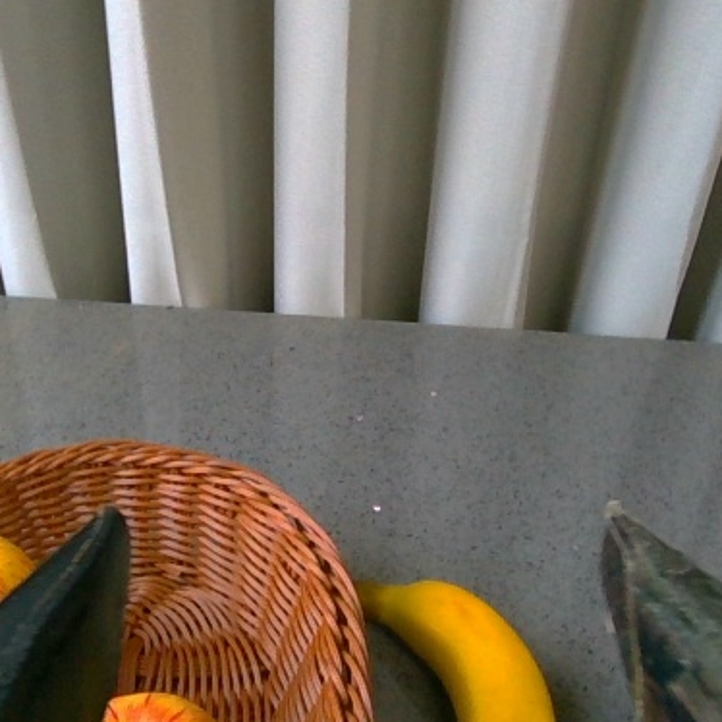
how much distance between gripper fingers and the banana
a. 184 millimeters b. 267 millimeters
b
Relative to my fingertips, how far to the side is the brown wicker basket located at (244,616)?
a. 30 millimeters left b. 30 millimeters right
a
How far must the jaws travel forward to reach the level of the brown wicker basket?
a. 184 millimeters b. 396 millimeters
a
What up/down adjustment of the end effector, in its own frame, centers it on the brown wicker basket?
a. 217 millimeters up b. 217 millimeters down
b
